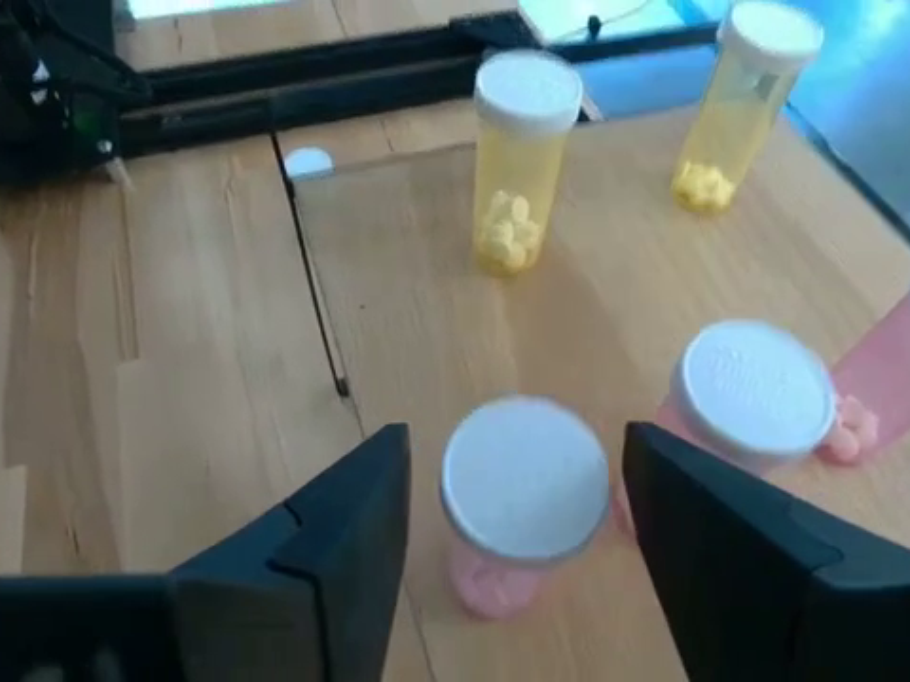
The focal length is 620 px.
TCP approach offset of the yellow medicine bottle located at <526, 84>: 69mm
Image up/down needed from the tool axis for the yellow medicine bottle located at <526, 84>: up
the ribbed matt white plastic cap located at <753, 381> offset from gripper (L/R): right 38mm
